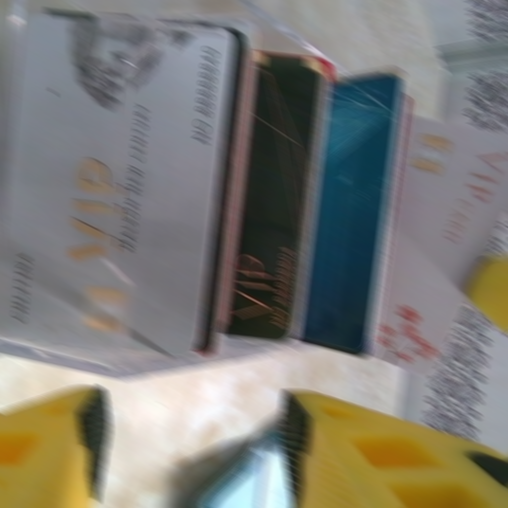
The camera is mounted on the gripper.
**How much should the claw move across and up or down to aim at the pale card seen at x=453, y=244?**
Right 0.087 meters, up 0.015 meters.

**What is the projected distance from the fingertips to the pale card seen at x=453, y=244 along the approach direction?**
0.058 meters.

